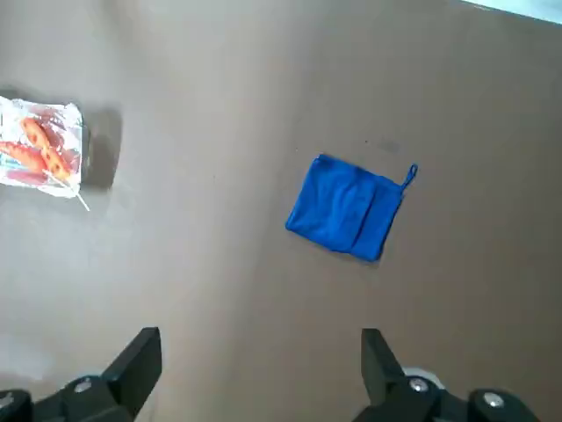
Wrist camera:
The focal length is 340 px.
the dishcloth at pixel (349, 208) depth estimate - 59.5 centimeters.
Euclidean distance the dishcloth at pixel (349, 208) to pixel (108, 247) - 44.5 centimeters.
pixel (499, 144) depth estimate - 58.8 centimeters.
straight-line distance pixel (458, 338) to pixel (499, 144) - 35.3 centimeters.
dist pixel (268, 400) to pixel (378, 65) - 64.1 centimeters.
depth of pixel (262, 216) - 61.2 centimeters.
